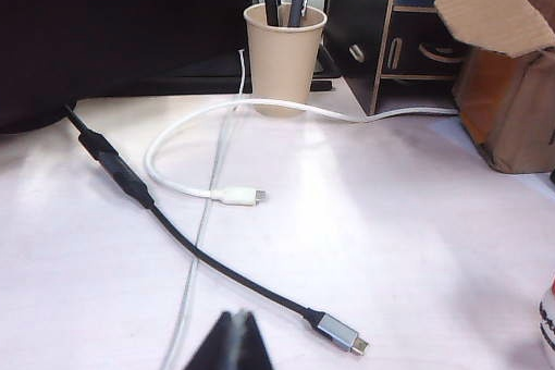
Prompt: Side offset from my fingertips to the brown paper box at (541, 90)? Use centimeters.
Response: Right: 18.9 centimeters.

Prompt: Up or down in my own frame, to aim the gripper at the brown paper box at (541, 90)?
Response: Down.

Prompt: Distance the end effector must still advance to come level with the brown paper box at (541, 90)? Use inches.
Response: 10.4 inches.

